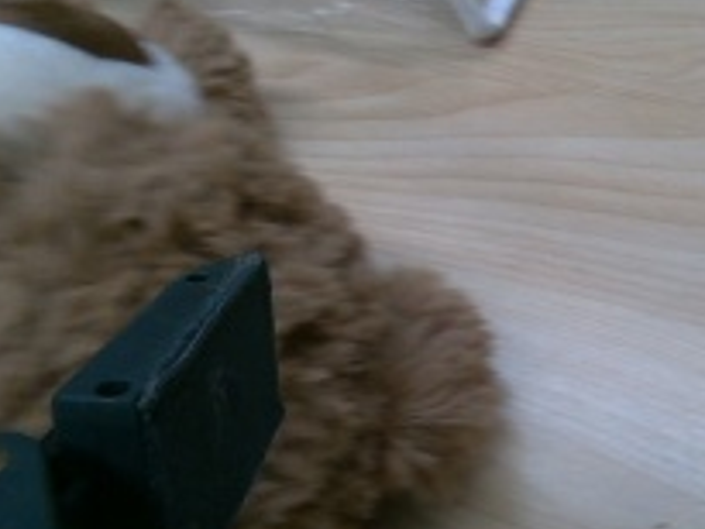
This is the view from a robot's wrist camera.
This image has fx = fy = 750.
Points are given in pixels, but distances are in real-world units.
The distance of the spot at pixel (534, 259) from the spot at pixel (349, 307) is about 0.079m.
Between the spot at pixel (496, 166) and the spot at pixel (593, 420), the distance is 0.098m.
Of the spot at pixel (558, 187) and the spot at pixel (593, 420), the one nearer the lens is the spot at pixel (593, 420).
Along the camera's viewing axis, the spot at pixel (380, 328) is 0.168m out.
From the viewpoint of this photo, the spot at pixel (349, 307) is 0.159m away.
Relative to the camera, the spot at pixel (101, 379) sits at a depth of 0.070m.
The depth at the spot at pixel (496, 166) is 0.245m.
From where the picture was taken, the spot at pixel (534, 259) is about 0.216m away.
